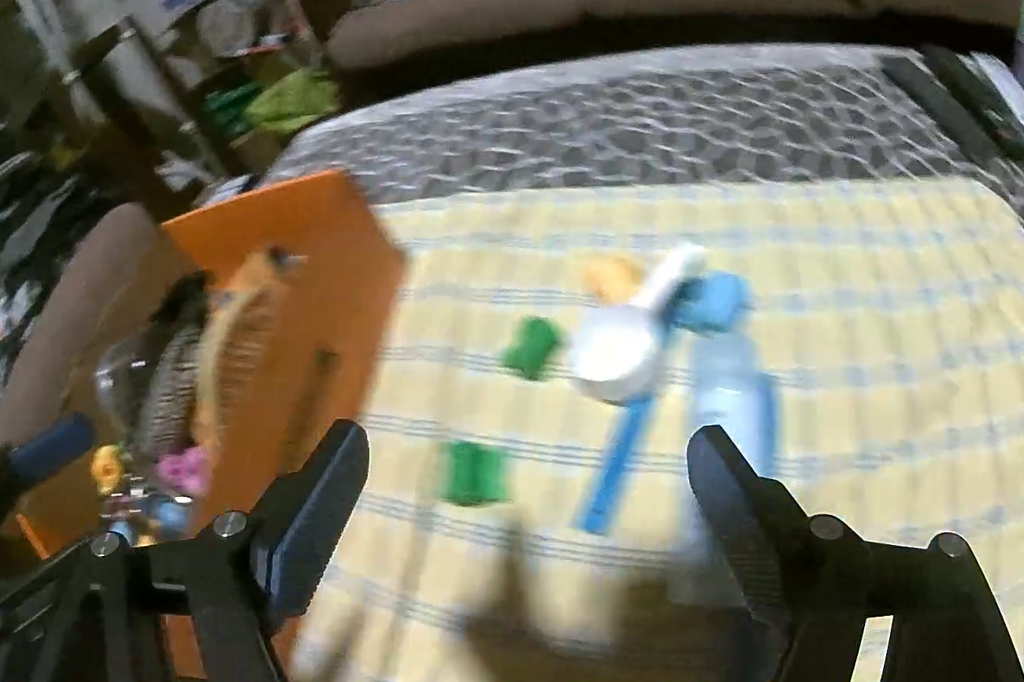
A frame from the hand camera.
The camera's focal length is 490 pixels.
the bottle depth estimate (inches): 7.3
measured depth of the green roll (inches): 8.4
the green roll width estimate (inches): 1.1
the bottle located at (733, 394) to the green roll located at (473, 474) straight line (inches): 4.8
